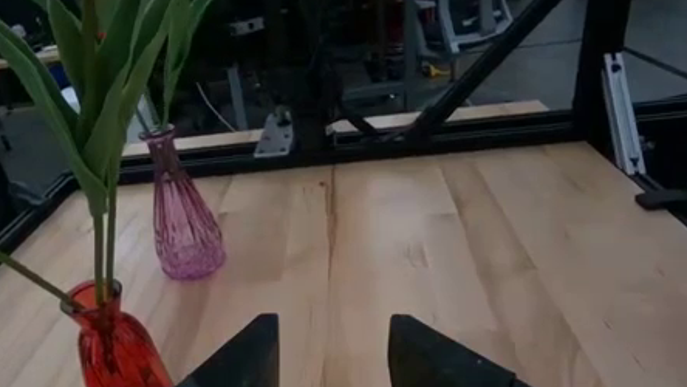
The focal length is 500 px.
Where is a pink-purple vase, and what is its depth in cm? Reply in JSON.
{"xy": [187, 231], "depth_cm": 49.2}
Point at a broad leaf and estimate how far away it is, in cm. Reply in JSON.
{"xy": [67, 33], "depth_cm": 20.8}
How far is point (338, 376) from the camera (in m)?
0.371
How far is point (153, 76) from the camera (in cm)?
43.4
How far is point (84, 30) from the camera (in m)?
0.202
